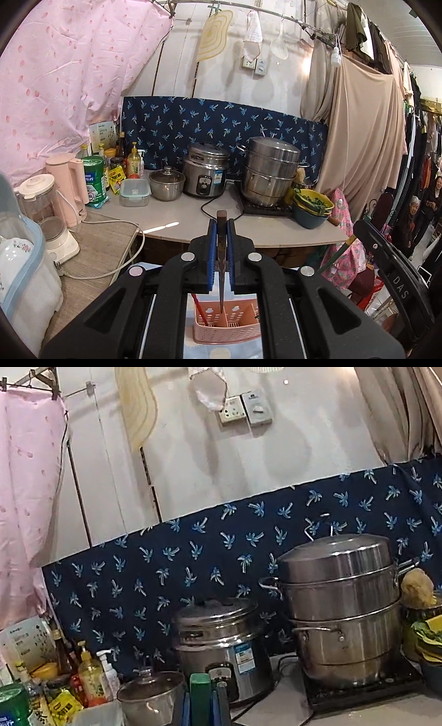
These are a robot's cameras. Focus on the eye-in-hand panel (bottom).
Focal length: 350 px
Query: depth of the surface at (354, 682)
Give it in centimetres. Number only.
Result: 71.9
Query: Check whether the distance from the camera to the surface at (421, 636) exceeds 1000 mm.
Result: No.
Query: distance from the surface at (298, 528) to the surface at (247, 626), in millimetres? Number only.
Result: 366
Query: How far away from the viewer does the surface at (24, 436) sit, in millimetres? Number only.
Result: 1082
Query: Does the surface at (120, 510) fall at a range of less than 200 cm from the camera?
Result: Yes.
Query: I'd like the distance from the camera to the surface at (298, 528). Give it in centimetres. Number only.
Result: 107.6
